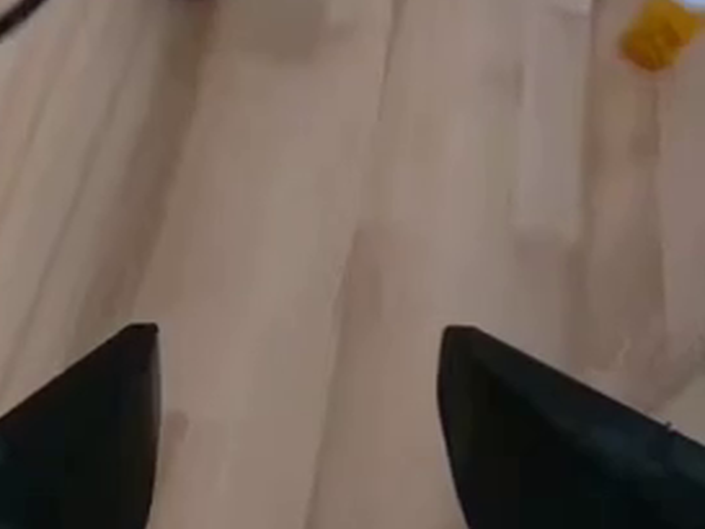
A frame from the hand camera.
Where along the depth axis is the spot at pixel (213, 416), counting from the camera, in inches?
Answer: around 16.9 in
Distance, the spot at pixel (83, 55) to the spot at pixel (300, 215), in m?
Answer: around 0.175 m
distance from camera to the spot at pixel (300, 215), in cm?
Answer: around 49.1 cm
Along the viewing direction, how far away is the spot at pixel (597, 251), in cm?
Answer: around 52.4 cm
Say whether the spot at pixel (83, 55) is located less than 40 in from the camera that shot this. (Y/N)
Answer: Y
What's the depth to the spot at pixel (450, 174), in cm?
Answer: around 52.6 cm
